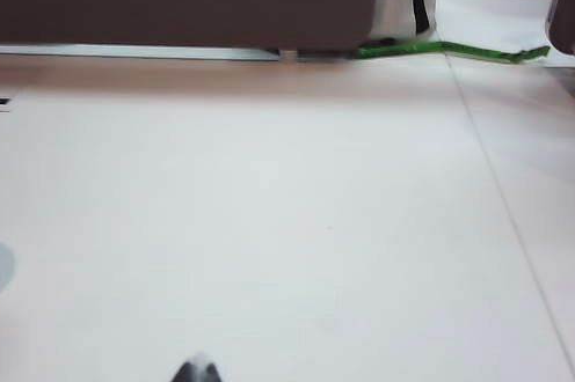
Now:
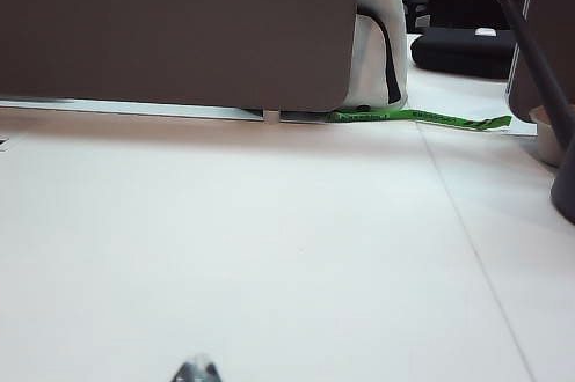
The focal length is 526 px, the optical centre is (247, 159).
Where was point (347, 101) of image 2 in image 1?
[370, 35]
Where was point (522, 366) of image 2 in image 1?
[563, 365]
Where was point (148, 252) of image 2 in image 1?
[171, 237]
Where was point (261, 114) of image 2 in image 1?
[277, 53]
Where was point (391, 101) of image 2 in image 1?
[418, 31]
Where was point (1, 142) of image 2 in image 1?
[5, 102]
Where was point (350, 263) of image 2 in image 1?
[381, 243]
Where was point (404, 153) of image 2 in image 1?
[433, 97]
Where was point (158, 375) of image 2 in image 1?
out of view
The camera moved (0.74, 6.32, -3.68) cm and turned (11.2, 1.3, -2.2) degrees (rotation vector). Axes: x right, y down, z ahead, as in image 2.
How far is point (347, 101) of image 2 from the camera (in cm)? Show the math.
Match in image 1: (370, 35)
Lens distortion: small
Without the rotation = (370, 35) rotated by (-11.2, -1.3, 2.2) degrees = (357, 145)
Parallax in y = 145 - 101 = 44 px
Pixels from centre = 145 - 159 = -14 px
Depth = (focal length * move down - pixels from centre * move ahead) / parallax = (526 * 6.32 - (-14) * (-3.68)) / 44 = (3324.32 - 51.52) / 44 = 3272.8 / 44 = 74.4 cm
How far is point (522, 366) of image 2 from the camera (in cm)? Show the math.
Match in image 1: (563, 365)
Lens distortion: small
Without the rotation = (563, 365) rotated by (-11.2, -1.3, 2.2) degrees = (569, 505)
Parallax in y = 505 - 366 = 139 px
Pixels from centre = 505 - 159 = 346 px
Depth = (focal length * move down - pixels from centre * move ahead) / parallax = (526 * 6.32 - 346 * (-3.68)) / 139 = (3324.32 - (-1273.28)) / 139 = 4597.6 / 139 = 33.1 cm
